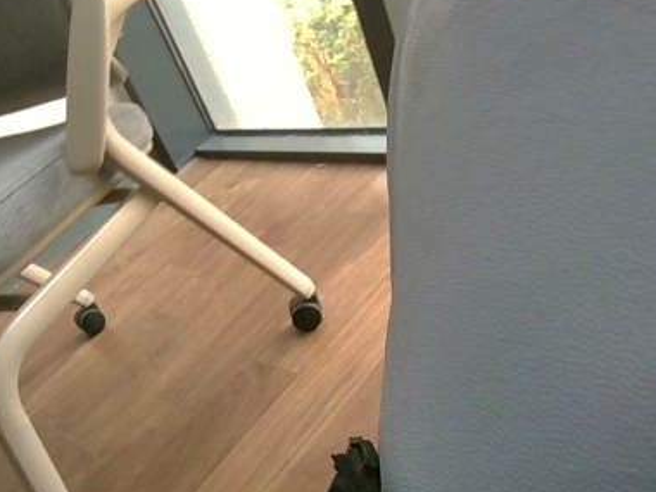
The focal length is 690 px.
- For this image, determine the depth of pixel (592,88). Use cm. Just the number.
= 7.6
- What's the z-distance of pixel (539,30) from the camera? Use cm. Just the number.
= 8.4
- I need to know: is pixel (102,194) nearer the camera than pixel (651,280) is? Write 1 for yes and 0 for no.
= 0
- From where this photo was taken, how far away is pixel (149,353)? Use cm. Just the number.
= 123.2
